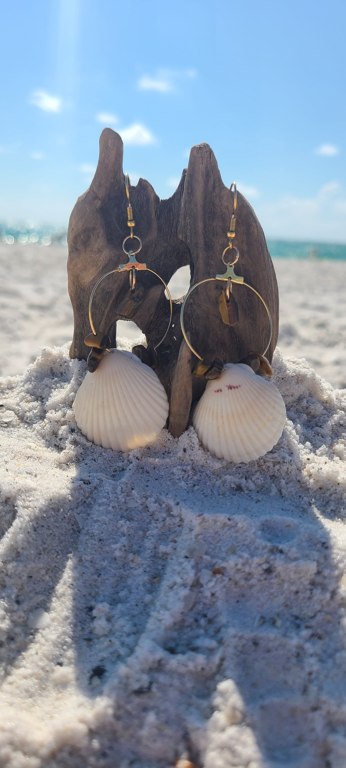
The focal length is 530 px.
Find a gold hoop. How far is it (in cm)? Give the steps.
Pixel: (218, 279)
Edges: (181, 310), (261, 297)
Size in the image = sqrt((261 - 181)^2 + (310 - 297)^2) = 81 px
Physical size ≈ 2.8 cm
Distance = focal length * physical size / size in the image = 530 * 2.8 / 81 = 18.3 cm
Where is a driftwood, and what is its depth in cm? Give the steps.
Pixel: (164, 255)
Edges: (100, 137), (224, 361)
Size in the image = sqrt((224 - 100)^2 + (361 - 137)^2) = 256 px
Physical size ≈ 9.5 cm
Distance = focal length * physical size / size in the image = 530 * 9.5 / 256 = 19.7 cm
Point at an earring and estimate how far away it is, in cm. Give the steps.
Pixel: (235, 388)
Edges: (230, 185), (244, 461)
Size in the image = sqrt((244 - 230)^2 + (461 - 185)^2) = 276 px
Physical size ≈ 9.0 cm
Distance = focal length * physical size / size in the image = 530 * 9.0 / 276 = 17.3 cm
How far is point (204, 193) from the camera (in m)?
0.185
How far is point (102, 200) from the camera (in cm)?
20.5
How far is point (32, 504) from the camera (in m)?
0.153
